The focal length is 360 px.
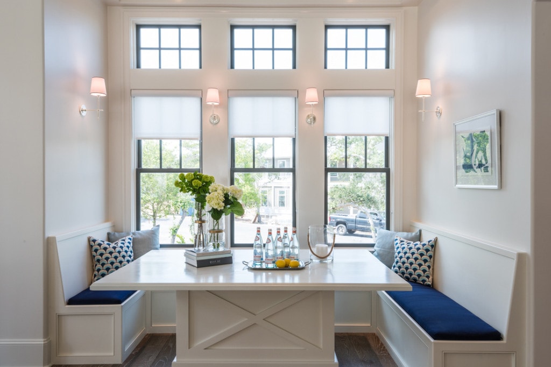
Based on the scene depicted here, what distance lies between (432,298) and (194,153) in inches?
105

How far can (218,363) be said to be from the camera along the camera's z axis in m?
2.50

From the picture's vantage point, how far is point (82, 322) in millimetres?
2924

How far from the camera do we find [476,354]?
7.66ft

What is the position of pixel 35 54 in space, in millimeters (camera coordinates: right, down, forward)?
(-1815, -980, 2740)

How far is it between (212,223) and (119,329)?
1.21 meters

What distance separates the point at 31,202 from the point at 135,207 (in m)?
1.21

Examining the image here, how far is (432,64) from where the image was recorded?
3.43 meters

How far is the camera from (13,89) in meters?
2.74

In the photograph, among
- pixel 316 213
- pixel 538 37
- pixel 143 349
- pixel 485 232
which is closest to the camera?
pixel 538 37

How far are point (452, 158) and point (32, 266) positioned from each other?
345 cm

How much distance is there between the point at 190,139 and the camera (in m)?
3.83

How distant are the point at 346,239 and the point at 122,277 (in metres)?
2.41

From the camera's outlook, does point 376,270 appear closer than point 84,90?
Yes

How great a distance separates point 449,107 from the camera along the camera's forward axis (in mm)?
3113

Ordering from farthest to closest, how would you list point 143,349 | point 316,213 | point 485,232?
point 316,213
point 143,349
point 485,232

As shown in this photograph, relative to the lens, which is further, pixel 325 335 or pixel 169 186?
pixel 169 186

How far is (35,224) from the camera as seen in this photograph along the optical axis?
2738 millimetres

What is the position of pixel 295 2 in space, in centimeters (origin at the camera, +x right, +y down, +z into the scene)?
(20, -183, 367)

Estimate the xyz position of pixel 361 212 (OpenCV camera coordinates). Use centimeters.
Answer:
(93, 32, 394)

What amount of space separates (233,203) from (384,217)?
1985 millimetres

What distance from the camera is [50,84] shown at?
2814 millimetres

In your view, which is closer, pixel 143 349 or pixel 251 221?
pixel 143 349
